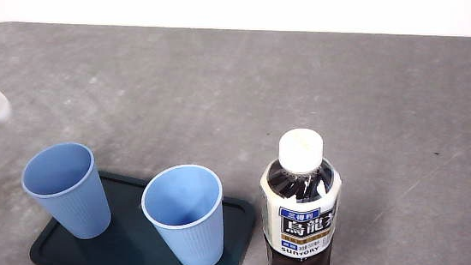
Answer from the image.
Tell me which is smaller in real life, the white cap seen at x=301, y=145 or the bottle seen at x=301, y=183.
white cap

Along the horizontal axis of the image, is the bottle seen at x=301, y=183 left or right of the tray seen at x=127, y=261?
right

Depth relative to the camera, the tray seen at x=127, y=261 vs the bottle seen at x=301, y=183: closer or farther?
farther

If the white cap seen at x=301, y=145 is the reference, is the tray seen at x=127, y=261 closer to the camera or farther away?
farther

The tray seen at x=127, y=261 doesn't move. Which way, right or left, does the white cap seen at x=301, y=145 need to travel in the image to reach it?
left

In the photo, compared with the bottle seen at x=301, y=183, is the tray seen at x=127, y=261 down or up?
down

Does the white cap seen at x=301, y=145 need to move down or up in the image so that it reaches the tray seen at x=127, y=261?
down

